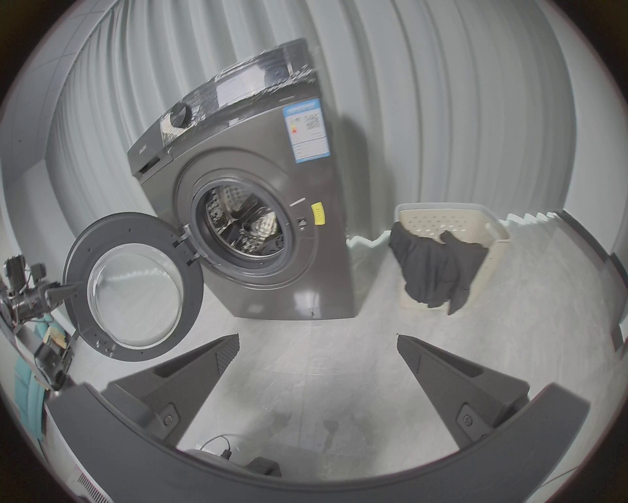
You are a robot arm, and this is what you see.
Tell me how far into the scene pixel 390,147 sits, measured from the camera.
74.5 cm.
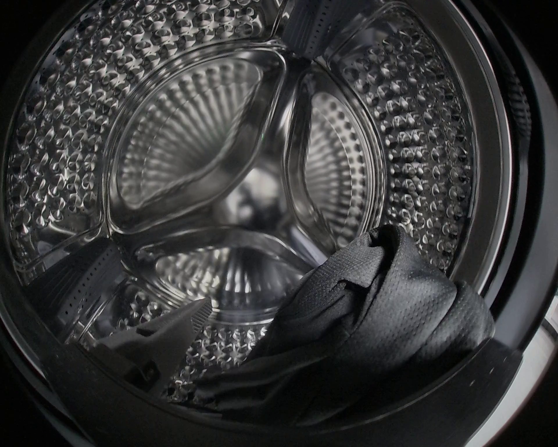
Tell me how far into the scene pixel 165,182 sits, measured from the camera.
17.4 cm.
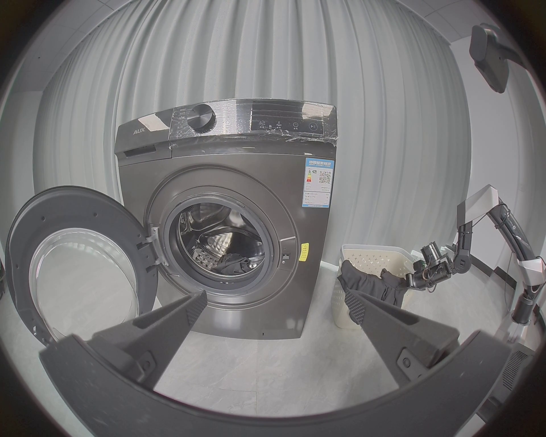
Tell me how far into the scene the machine located at 239,188 sits, measured from the camera.
33.3 cm.
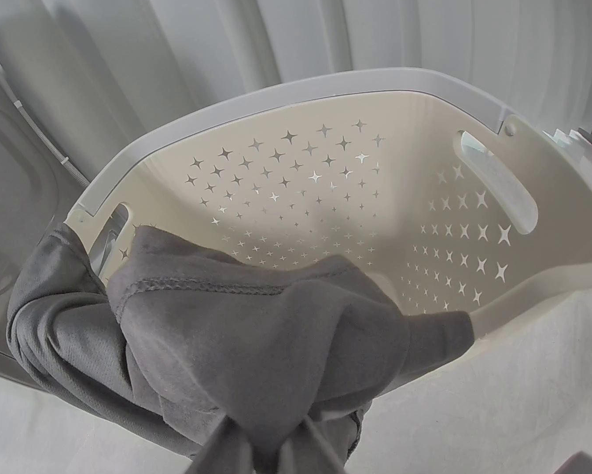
Tell me how far into the scene the basket located at 365,165 sits, measured from the camera.
28.9 cm.
